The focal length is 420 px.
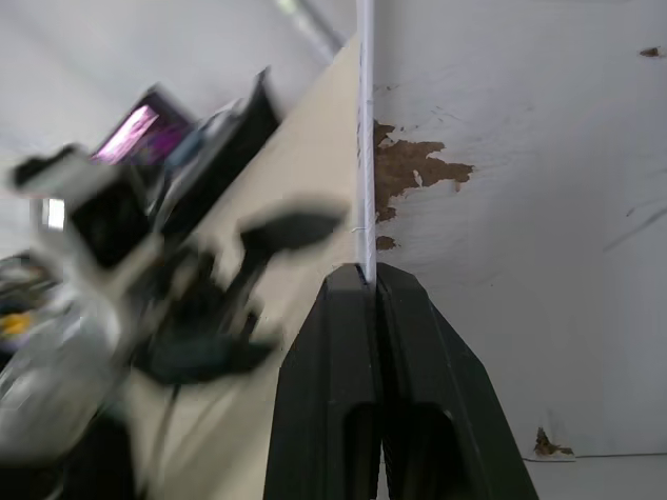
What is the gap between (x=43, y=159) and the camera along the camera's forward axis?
7.44 inches

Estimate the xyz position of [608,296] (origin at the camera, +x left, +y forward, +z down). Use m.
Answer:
(-0.072, 0.108, 0.012)

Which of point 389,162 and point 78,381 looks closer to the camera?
point 389,162

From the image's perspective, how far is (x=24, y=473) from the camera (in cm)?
24.3

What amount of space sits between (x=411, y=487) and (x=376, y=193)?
0.067m

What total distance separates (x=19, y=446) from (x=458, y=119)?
289mm

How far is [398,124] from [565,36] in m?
0.051

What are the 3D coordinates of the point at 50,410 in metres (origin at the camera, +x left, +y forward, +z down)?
(0.165, 0.238, 0.093)

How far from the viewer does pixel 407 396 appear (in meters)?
0.062

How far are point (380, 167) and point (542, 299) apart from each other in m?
0.054

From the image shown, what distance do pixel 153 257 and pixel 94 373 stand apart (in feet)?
0.310

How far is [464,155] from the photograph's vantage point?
10.8cm

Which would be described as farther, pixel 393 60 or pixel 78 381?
pixel 78 381

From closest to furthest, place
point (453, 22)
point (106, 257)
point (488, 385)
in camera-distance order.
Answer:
point (488, 385)
point (453, 22)
point (106, 257)

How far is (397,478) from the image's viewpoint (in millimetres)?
66

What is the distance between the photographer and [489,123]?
0.359 feet

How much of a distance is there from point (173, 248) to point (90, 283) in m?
0.040

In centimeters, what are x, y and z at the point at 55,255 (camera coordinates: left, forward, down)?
(12.1, 17.8, 0.2)

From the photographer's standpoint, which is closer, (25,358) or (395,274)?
(395,274)

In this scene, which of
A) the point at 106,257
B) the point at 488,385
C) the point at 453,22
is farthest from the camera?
the point at 106,257

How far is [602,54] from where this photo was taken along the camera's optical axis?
0.364ft

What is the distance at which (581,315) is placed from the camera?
0.107 metres

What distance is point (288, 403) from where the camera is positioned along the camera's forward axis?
2.41 inches
